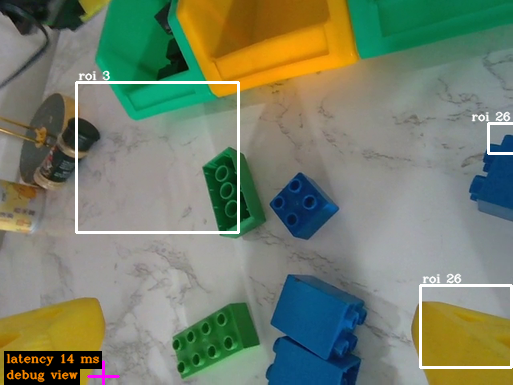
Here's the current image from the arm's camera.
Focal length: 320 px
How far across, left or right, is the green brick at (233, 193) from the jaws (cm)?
Left by 1.9 cm

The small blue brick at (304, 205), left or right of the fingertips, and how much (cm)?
Right by 2.8 cm

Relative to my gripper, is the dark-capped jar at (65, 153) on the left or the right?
Left

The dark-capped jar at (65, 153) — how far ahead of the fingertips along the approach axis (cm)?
32.4 cm

